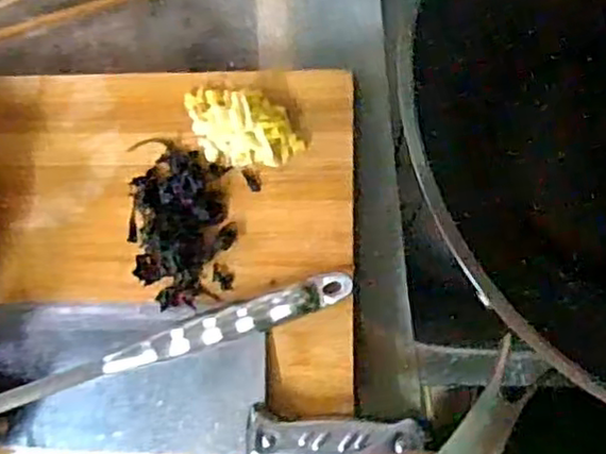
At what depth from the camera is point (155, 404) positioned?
0.460 metres

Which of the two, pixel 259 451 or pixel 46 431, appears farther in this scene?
pixel 46 431

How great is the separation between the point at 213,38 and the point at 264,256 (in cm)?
15.0

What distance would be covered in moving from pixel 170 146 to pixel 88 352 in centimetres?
14.1

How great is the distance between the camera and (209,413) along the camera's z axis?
0.446 metres

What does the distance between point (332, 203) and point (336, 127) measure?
47mm

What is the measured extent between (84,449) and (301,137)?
24.2 cm

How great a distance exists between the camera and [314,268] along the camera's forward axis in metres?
0.437

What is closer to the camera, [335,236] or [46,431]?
[335,236]

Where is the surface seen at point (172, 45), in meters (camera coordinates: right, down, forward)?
(-0.086, -0.124, 0.478)

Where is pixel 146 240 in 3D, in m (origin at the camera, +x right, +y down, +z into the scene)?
(-0.095, 0.007, 0.451)

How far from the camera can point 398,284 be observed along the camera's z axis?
44.5 cm

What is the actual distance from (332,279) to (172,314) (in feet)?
0.356

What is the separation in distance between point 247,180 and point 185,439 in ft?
0.536

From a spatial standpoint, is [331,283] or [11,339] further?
[11,339]

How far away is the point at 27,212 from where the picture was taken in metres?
0.486

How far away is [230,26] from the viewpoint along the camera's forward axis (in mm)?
462

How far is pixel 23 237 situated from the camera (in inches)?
19.19

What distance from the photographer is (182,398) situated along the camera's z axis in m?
0.453

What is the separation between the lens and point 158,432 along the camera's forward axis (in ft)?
1.525

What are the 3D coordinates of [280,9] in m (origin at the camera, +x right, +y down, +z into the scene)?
(-0.014, -0.142, 0.451)
